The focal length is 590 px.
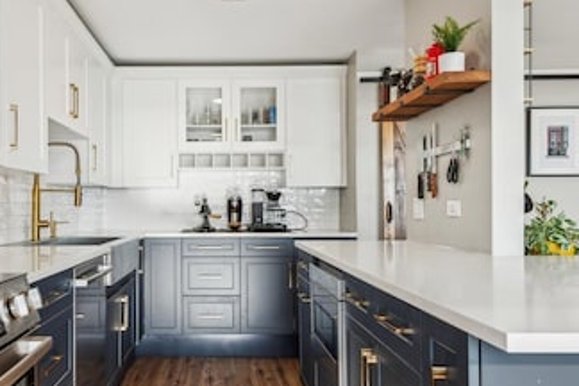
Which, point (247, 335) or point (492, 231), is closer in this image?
point (492, 231)

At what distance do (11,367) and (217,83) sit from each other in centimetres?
360

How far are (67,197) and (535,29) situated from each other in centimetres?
354

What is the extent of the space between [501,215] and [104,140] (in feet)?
9.48

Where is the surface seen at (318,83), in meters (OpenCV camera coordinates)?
(0.21, -0.86, 4.71)

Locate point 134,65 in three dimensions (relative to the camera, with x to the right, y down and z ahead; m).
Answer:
(-1.26, -1.03, 4.64)

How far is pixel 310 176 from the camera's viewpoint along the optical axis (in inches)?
185

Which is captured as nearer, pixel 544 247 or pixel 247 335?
pixel 544 247

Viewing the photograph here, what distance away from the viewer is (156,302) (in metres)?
4.13

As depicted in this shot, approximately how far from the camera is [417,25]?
324 centimetres

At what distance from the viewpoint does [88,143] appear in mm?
3775

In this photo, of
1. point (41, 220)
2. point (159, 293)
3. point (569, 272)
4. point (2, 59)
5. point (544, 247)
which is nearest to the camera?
point (569, 272)

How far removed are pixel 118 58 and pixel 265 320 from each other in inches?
90.9

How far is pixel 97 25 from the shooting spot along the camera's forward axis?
3686mm

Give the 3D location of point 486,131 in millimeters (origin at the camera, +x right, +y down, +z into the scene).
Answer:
(774, -244, 2497)

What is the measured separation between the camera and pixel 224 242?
4.21 metres

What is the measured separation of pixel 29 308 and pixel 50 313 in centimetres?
40

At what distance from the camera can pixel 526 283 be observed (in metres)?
1.55

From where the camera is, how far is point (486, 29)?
2.47m

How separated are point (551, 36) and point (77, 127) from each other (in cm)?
354

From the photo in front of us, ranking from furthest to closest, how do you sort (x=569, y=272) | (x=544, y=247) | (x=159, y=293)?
(x=159, y=293), (x=544, y=247), (x=569, y=272)

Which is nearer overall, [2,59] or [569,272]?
[569,272]

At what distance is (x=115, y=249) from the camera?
297 cm
